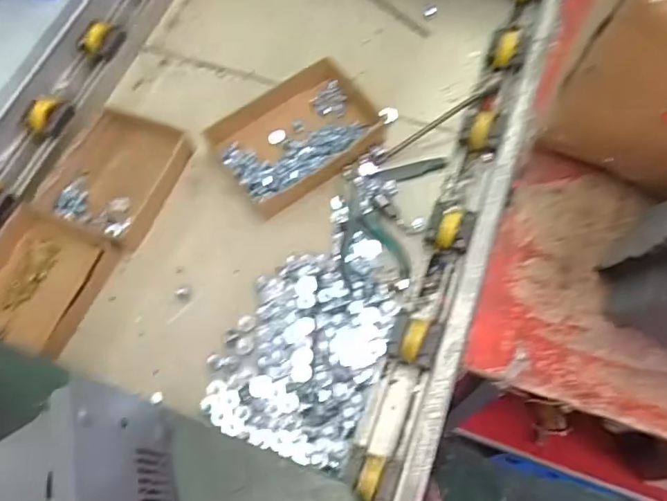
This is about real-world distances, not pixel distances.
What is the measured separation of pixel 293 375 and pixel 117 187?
34.7 centimetres

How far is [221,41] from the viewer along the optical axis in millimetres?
833

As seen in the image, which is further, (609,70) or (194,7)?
(194,7)

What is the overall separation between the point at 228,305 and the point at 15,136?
0.359 m

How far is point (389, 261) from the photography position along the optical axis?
2.157 ft

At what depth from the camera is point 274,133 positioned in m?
0.735

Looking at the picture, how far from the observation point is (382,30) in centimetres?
83.0

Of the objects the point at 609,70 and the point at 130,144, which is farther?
the point at 130,144

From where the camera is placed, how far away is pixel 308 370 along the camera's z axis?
1.983 ft

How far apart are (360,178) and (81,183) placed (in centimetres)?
36.6

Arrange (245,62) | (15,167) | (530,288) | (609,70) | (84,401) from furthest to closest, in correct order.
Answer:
(245,62) > (15,167) > (530,288) > (609,70) > (84,401)

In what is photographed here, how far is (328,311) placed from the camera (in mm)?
633

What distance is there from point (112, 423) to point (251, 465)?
142mm

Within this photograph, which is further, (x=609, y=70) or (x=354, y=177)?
(x=354, y=177)

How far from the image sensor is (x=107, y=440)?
1.326ft

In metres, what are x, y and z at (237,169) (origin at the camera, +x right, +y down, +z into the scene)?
(-0.126, -0.107, 0.705)

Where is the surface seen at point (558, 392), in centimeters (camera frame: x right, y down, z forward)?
(22.3, 14.0, 53.2)

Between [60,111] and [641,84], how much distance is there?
2.205 ft

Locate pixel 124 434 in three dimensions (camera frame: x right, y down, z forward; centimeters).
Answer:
(-16.7, 14.7, 42.9)

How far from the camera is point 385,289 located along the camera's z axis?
2.101ft

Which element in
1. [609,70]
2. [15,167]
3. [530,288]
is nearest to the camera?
[609,70]

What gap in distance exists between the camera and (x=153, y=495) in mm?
447

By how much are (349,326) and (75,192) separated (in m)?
0.396
